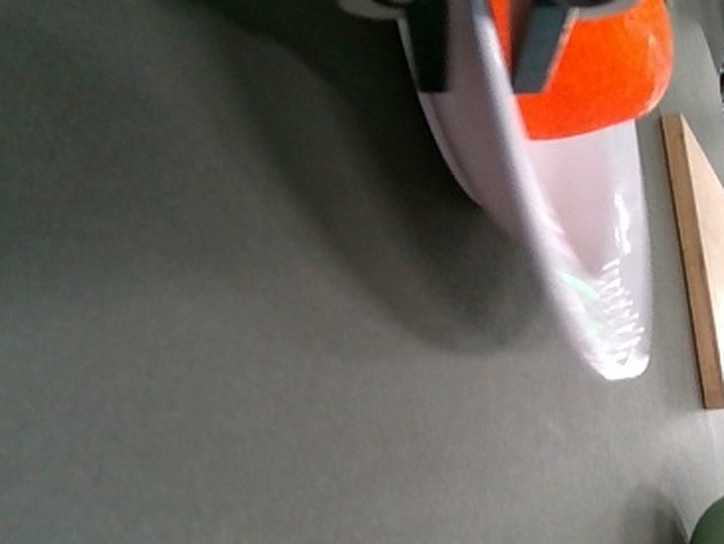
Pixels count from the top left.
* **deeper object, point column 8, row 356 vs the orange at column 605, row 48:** the orange at column 605, row 48
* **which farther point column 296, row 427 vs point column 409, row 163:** point column 409, row 163
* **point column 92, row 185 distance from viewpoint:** 4.6 inches
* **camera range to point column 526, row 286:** 10.3 inches
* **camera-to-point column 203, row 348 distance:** 5.0 inches
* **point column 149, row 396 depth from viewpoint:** 4.6 inches
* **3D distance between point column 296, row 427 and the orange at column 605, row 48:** 4.6 inches
